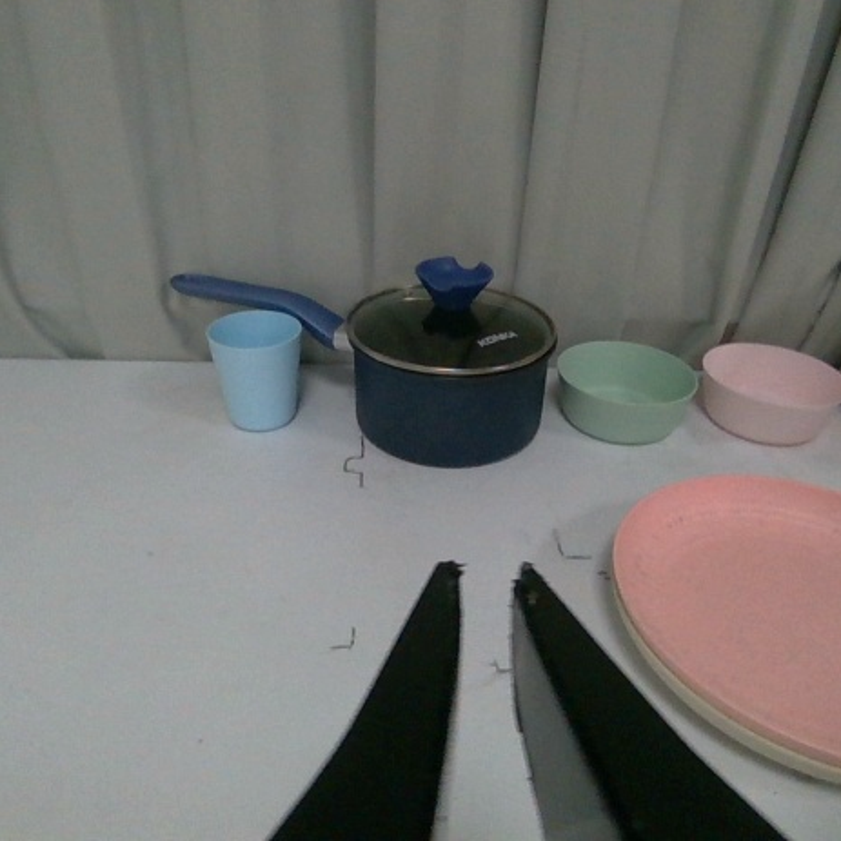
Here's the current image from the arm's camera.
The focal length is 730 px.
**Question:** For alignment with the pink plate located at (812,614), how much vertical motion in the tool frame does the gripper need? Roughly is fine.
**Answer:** Down by 10 inches.

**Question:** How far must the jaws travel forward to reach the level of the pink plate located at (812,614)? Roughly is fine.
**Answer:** 9 inches.

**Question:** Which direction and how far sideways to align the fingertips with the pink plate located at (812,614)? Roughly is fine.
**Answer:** Right by 9 inches.

